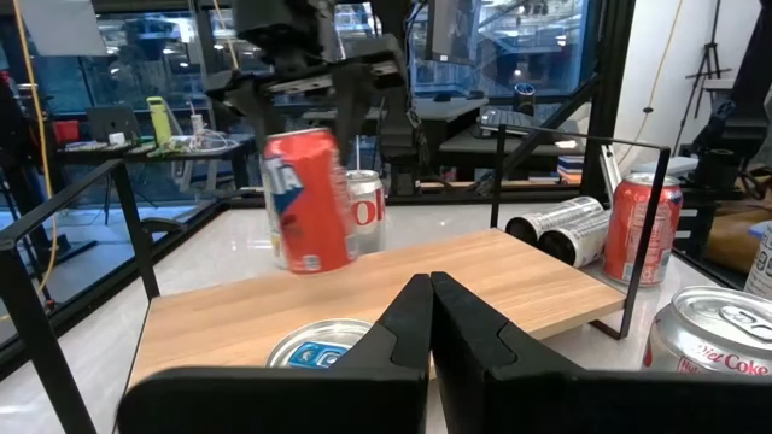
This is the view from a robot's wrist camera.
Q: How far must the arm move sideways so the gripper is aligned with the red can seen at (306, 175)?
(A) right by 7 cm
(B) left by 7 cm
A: B
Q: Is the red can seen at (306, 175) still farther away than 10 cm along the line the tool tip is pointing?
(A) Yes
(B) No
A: A
